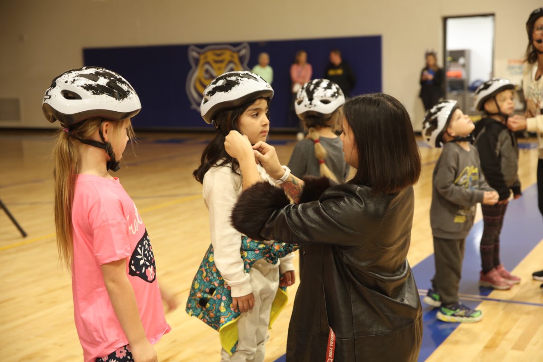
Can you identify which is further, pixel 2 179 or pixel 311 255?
pixel 2 179

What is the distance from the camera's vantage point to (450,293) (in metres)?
3.86

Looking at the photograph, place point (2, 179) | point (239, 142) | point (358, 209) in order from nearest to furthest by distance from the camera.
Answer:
point (358, 209)
point (239, 142)
point (2, 179)

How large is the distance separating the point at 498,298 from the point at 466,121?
1.33 metres

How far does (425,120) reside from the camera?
395cm

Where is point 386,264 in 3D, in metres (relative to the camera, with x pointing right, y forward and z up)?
(0.34, 1.83, -0.25)

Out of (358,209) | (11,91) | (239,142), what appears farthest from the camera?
(11,91)

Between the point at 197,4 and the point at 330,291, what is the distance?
51.2ft

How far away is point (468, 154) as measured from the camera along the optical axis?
385cm

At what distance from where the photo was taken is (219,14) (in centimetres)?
1616

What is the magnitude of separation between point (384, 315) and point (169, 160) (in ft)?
33.4

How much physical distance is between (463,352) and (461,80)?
42.5 feet

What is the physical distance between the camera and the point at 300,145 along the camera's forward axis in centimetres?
358

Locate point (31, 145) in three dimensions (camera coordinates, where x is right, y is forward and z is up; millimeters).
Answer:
(-5846, 14859, 856)

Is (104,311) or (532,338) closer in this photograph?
(104,311)

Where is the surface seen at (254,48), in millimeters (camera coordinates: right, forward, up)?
(-453, 15828, 3452)

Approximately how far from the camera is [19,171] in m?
10.8

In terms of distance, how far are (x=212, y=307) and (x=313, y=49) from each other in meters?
13.3

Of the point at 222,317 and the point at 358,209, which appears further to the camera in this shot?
the point at 222,317

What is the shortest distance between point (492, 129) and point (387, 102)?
278 centimetres

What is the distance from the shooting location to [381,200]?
5.78 feet

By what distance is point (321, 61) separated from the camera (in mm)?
15117

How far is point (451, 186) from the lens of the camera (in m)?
3.76
